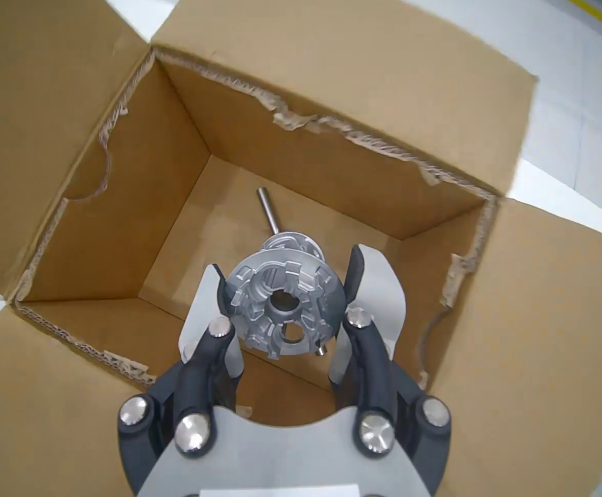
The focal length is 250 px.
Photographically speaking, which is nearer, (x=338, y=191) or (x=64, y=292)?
(x=64, y=292)

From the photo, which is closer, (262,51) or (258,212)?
(262,51)

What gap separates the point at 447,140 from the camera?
0.193 metres

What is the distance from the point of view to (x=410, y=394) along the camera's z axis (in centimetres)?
7.4

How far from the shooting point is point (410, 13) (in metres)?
0.207

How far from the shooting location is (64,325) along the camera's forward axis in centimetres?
17.7

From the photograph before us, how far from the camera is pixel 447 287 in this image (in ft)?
0.635

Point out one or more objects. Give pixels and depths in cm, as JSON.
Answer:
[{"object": "thin metal rod", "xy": [266, 209], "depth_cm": 32.7}]

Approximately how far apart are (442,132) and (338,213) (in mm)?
170

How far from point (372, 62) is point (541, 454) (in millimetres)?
316

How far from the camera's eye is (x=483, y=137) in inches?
7.66

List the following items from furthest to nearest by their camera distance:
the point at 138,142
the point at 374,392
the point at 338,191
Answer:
the point at 338,191 > the point at 138,142 > the point at 374,392

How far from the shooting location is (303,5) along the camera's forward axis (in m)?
0.207

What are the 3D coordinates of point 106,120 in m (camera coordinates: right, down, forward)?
(-0.153, -0.100, 0.187)

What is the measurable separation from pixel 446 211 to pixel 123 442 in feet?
0.859

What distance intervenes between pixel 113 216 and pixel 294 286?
8.09 inches

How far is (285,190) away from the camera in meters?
0.349

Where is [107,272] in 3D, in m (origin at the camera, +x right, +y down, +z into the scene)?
(-0.202, 0.027, 0.251)
